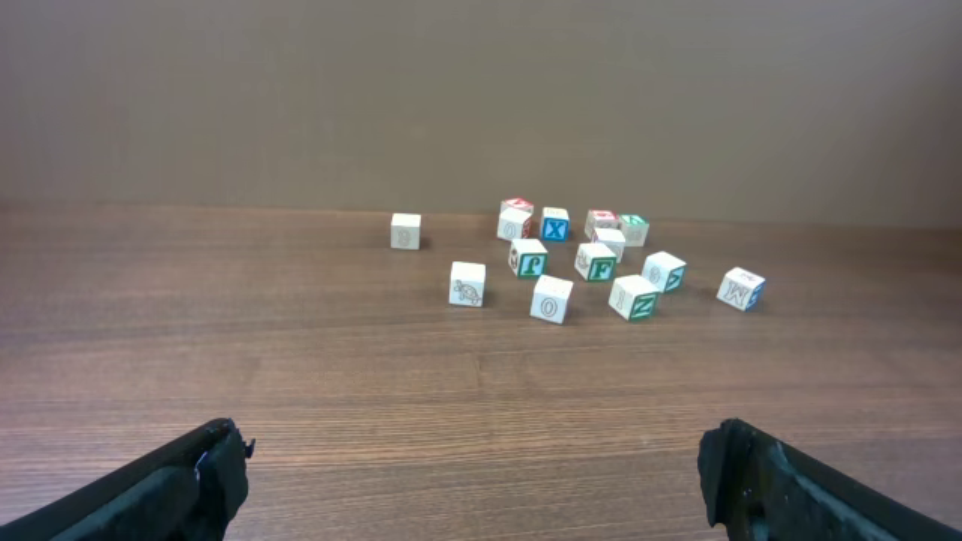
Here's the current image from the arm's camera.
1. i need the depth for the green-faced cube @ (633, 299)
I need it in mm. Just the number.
447
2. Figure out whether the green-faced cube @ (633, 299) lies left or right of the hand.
right
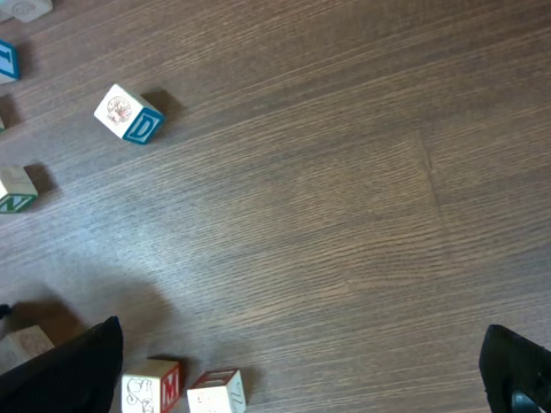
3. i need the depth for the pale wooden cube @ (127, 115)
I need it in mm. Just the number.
271
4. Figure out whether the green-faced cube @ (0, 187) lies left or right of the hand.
left
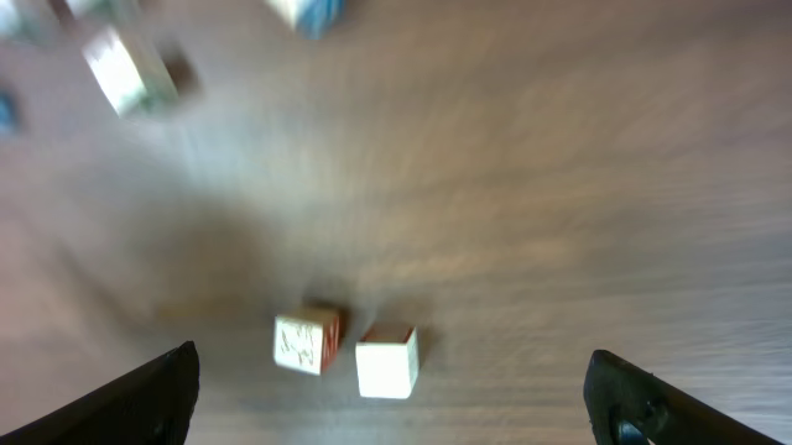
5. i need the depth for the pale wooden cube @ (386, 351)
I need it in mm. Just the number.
230
